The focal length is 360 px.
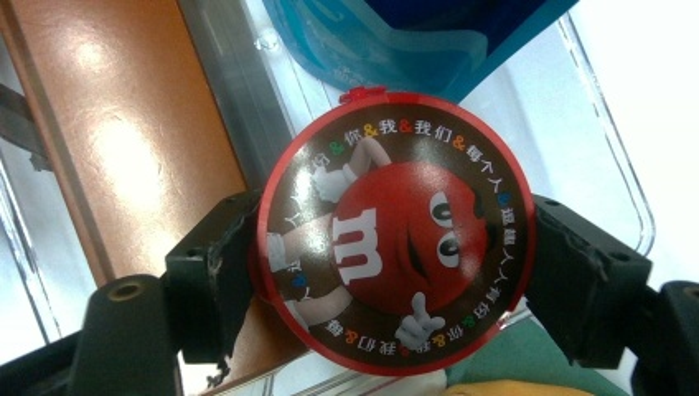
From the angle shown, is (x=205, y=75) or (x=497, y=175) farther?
(x=205, y=75)

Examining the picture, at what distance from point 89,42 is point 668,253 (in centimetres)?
27.0

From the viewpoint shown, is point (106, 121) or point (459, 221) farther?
point (106, 121)

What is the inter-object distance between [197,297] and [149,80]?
0.072 meters

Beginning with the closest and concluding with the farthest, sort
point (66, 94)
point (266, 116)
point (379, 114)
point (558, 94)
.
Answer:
point (379, 114) → point (66, 94) → point (266, 116) → point (558, 94)

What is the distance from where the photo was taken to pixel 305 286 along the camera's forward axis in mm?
74

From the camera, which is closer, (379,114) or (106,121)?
(379,114)

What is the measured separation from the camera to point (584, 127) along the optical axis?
18.9 cm

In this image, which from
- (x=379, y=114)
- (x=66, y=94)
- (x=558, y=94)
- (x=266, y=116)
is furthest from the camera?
(x=558, y=94)

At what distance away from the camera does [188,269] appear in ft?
0.202

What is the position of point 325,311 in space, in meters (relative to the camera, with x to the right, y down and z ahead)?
(-0.005, 0.023, 0.074)

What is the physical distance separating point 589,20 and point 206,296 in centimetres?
23.1

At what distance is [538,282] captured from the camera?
0.079 metres

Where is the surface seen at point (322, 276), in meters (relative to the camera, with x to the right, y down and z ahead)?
(-0.005, 0.016, 0.074)

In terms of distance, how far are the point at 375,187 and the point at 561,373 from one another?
5.78 inches

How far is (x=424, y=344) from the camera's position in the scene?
75 mm

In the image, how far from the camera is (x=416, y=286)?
0.075 m

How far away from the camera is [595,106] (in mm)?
190

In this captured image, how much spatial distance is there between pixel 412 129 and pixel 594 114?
0.169 metres

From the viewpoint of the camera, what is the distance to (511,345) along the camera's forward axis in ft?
0.504

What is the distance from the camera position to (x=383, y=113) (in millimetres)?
72

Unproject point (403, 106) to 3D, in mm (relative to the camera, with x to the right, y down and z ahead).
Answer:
(11, -18, 72)

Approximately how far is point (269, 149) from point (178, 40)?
67 mm
